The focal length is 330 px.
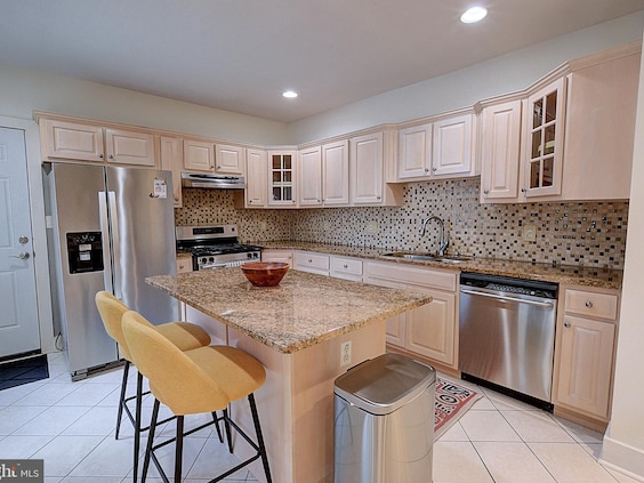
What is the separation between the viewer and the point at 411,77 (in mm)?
3130

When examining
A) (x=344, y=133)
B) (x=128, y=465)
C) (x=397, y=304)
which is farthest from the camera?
(x=344, y=133)

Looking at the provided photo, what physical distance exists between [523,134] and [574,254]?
953mm

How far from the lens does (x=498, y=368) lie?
2316 millimetres

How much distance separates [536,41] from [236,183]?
313 centimetres

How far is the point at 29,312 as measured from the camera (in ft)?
10.4

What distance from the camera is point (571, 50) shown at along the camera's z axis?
91.1 inches

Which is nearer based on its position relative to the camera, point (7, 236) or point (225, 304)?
point (225, 304)

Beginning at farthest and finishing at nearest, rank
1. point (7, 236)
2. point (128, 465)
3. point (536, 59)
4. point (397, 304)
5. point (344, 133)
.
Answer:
point (344, 133) → point (7, 236) → point (536, 59) → point (128, 465) → point (397, 304)

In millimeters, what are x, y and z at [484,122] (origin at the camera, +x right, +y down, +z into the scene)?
(1277, -930, 2542)

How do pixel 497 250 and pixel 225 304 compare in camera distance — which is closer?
pixel 225 304

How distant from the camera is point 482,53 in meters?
2.64

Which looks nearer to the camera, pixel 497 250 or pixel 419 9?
pixel 419 9

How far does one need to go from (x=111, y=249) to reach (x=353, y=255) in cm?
214

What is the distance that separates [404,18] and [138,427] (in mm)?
2804

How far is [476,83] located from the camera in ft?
9.37

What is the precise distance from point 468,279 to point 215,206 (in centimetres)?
310

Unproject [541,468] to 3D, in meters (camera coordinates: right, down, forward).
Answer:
(1.15, 1.19, 1.70)

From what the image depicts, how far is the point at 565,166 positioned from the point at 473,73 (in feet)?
4.41

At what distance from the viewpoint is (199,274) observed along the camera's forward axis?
7.37 ft

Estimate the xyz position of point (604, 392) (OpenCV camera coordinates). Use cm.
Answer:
(163, 87, 185)

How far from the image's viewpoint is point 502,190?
2.47m

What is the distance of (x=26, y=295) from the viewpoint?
10.3ft
